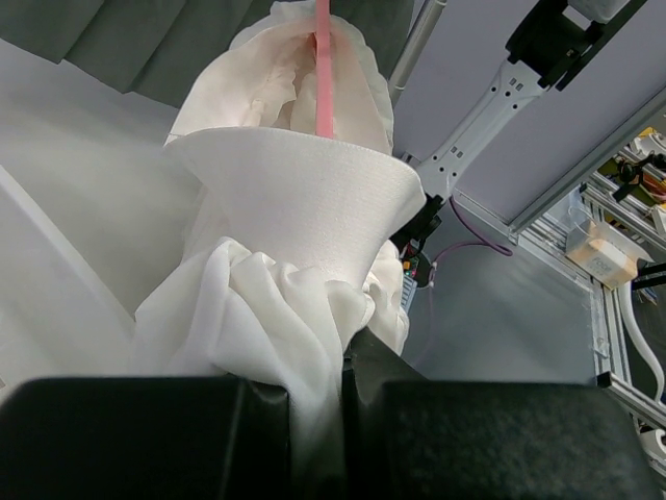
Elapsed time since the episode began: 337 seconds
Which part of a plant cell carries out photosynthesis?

The chloroplast

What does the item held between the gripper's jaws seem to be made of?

Fabric

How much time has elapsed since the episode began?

337 seconds

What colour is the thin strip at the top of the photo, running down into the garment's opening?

Pink

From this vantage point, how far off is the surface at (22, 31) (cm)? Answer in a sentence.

Relative to the camera, the surface at (22, 31) sits at a depth of 40.8 cm.

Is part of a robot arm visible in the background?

Yes

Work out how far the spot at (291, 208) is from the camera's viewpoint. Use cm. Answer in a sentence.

From the look of it, the spot at (291, 208) is 10.8 cm from the camera.

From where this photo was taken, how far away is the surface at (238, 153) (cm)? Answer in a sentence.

The surface at (238, 153) appears at a camera distance of 11.1 cm.

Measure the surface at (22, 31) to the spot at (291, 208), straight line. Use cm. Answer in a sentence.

A straight line from the surface at (22, 31) to the spot at (291, 208) would be 47.9 cm long.

